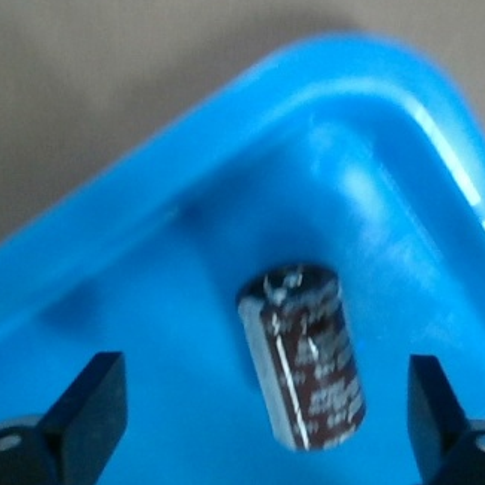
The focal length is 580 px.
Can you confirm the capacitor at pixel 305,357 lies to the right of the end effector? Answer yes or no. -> Yes
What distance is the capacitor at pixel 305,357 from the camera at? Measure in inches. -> ~6.2 inches
